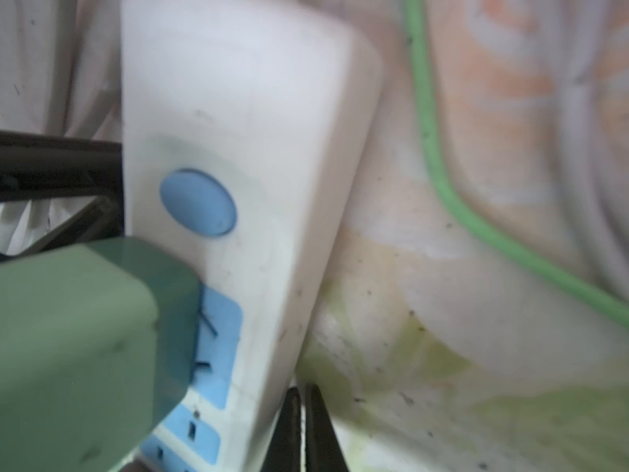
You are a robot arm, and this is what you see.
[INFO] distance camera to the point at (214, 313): 2.5 inches
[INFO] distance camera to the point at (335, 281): 3.2 inches
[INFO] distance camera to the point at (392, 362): 3.1 inches
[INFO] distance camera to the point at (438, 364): 2.9 inches
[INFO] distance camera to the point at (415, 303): 2.9 inches
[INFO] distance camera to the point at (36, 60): 4.2 inches
